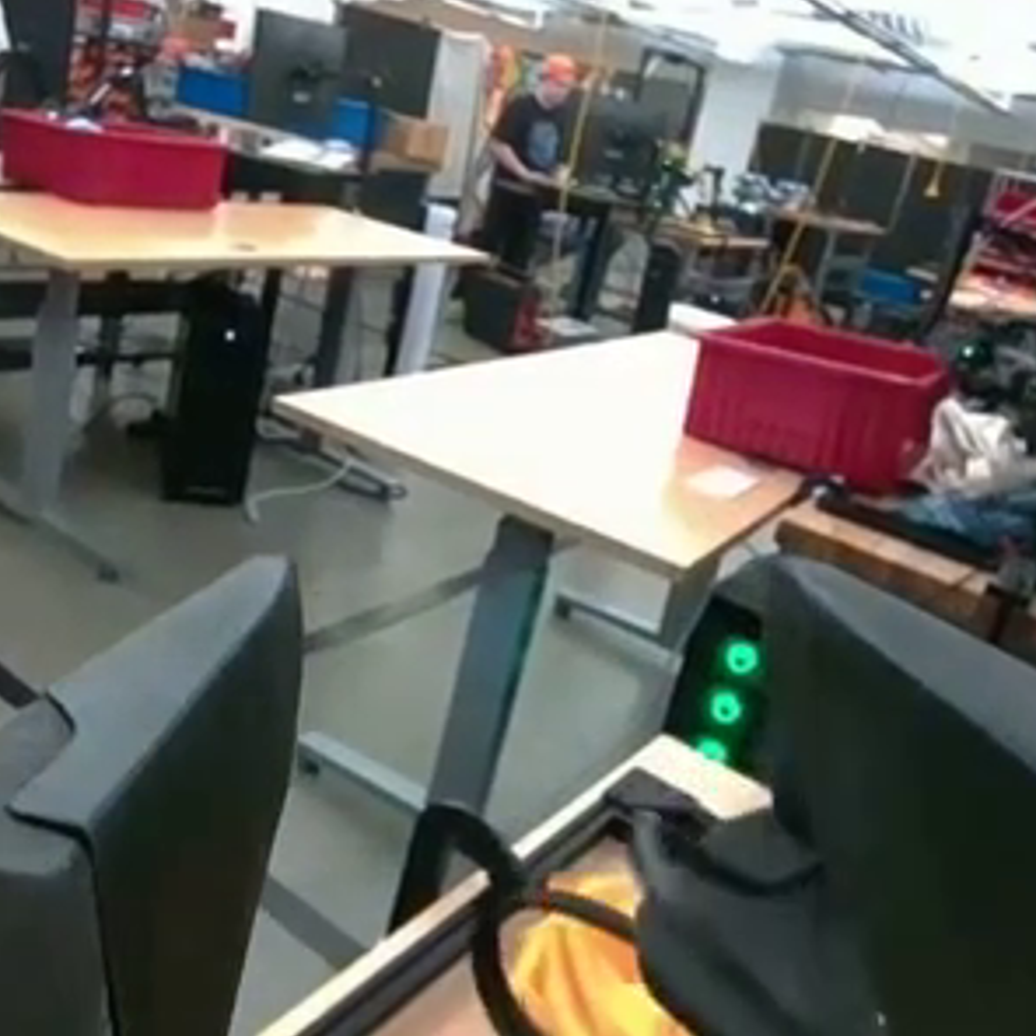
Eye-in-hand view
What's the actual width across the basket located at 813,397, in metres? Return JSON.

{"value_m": 0.440}

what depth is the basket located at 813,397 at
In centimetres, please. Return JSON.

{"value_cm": 209.4}

